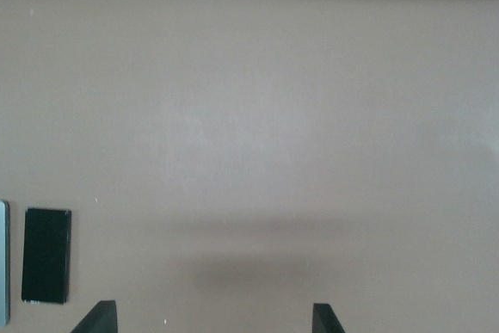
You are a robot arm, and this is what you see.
1. Estimate how far from the lens the phone is. Use inches.
21.4
2. The phone less wide than 2 inches?
Nope.
3. The phone length in inches?
6.1
